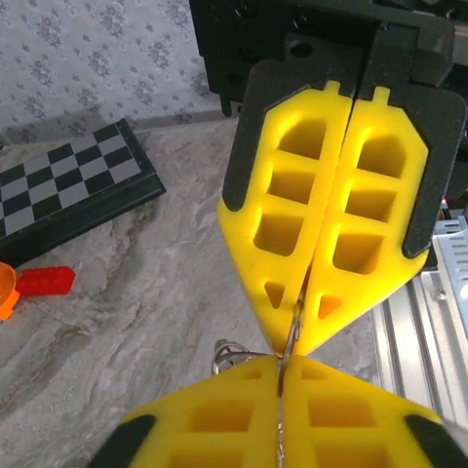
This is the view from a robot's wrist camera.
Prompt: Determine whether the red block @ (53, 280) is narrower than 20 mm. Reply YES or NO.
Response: NO

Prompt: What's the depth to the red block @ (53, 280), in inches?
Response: 19.0 in

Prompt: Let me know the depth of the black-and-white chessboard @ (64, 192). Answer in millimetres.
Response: 555 mm

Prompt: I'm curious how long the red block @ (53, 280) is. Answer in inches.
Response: 2.8 in

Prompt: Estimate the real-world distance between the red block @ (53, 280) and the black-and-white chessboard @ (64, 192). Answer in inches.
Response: 5.6 in

